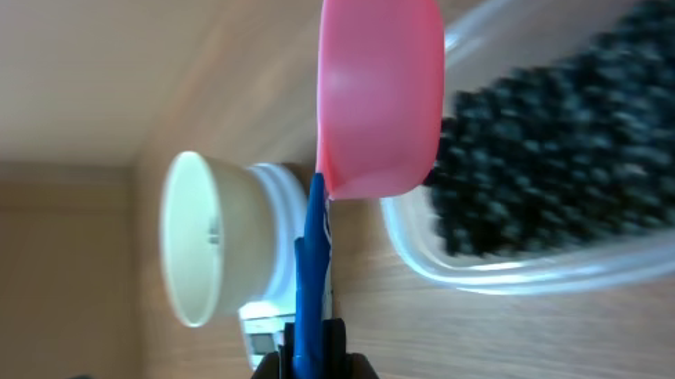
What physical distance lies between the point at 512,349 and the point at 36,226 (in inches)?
43.19

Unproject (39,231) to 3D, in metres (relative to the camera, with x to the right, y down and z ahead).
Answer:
(-0.696, 0.098, 1.008)

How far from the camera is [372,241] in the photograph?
364 mm

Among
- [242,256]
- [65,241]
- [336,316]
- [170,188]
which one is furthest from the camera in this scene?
[65,241]

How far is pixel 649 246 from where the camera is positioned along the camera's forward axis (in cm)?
17.1

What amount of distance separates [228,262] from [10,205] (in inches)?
35.99

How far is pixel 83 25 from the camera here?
60.8 centimetres

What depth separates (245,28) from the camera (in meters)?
0.560

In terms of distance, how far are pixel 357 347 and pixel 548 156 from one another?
239mm

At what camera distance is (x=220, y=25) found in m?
0.628

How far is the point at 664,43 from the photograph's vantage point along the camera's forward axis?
0.177m

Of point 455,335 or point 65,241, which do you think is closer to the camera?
point 455,335

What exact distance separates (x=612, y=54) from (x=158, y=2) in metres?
0.558

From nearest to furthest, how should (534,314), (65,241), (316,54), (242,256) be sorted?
(534,314)
(242,256)
(316,54)
(65,241)

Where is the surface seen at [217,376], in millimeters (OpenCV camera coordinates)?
(-177, 277, 643)

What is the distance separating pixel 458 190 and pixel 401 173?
9.7cm

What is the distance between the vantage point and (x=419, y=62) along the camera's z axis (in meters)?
0.129

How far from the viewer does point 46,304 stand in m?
0.977

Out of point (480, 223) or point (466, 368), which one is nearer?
point (480, 223)

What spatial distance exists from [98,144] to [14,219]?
10.42 inches

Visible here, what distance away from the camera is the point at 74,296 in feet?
3.314

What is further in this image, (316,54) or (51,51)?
(51,51)

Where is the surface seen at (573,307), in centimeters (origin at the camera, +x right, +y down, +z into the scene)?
(12.3, 6.2, 23.5)
